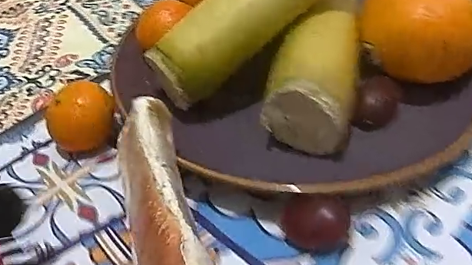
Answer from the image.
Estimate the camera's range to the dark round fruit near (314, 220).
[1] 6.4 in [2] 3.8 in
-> [1]
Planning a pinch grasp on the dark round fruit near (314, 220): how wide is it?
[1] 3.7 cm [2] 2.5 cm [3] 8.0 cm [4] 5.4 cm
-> [2]
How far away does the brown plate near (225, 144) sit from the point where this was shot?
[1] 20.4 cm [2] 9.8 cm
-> [1]
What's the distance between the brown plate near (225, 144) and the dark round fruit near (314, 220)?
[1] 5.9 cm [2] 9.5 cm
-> [1]
